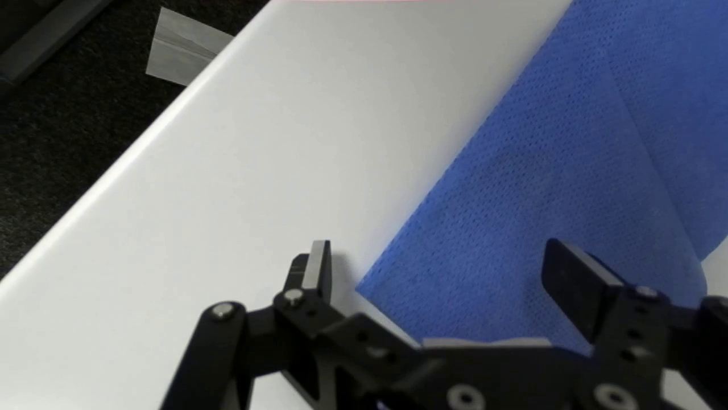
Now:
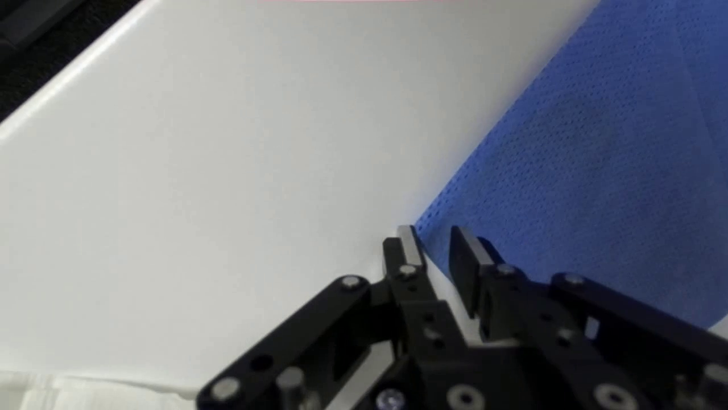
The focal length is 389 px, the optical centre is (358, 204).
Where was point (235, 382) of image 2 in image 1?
on the gripper
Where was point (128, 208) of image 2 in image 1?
[174, 273]
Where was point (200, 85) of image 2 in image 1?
[230, 163]
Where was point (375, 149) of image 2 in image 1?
[381, 200]
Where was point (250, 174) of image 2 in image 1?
[275, 233]
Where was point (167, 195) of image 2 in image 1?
[205, 259]
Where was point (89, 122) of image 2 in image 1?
[138, 204]
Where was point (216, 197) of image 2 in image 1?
[247, 256]
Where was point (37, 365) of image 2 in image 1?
out of view
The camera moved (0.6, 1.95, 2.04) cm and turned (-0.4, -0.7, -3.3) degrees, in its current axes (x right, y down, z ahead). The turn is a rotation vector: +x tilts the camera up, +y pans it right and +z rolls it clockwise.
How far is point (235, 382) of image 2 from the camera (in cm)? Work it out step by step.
Match in image 1: it moves with the camera, so can't triangulate
Depth by eye ≈ 8.2 cm
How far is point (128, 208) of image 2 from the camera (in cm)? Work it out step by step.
Match in image 1: (174, 273)
Lens distortion: small
Corrected for the turn = (174, 273) rotated by (0.4, 0.7, 3.3) degrees = (176, 259)
Shift in y = 259 − 208 = 51 px
Pixels from centre = 259 − 204 = 55 px
Depth = (focal length × move down − pixels from centre × move ahead) / shift = (389 × 1.95 − 55 × 2.04) / 51 = (758.55 − 112.2) / 51 = 646.35 / 51 = 12.7 cm
